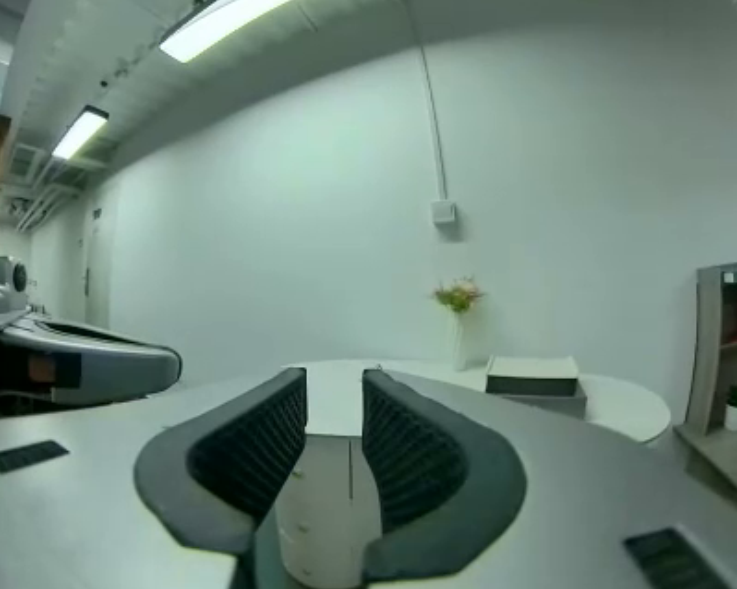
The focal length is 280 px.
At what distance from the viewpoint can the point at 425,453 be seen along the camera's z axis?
3.15 inches

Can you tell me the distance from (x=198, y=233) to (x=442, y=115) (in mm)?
1597

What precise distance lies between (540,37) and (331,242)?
1.348m

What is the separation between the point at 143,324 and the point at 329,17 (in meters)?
2.662

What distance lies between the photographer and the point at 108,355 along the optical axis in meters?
0.119

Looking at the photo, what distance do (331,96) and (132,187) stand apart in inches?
89.01

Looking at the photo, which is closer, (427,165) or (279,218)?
(427,165)

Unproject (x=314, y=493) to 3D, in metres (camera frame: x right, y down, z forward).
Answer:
(-0.127, 0.538, 0.685)

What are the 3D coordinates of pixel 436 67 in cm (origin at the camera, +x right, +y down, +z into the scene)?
(34.3, -100.3, 99.9)

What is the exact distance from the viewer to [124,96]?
1.498 metres

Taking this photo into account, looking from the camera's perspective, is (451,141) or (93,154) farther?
(93,154)

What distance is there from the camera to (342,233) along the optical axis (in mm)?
1220

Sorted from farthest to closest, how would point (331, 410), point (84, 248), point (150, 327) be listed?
point (84, 248), point (150, 327), point (331, 410)

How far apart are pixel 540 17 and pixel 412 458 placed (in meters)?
1.658

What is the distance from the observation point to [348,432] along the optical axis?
631 mm

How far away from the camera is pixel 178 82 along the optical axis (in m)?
1.495

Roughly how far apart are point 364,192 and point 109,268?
2.868 metres

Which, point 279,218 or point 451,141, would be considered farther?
point 279,218

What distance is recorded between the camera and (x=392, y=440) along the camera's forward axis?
95 mm

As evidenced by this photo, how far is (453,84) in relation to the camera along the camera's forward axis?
98.6 cm

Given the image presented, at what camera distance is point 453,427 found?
76 mm

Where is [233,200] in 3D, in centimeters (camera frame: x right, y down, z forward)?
(-79.6, -54.0, 145.9)

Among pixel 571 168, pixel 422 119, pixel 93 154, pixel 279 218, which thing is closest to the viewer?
pixel 571 168
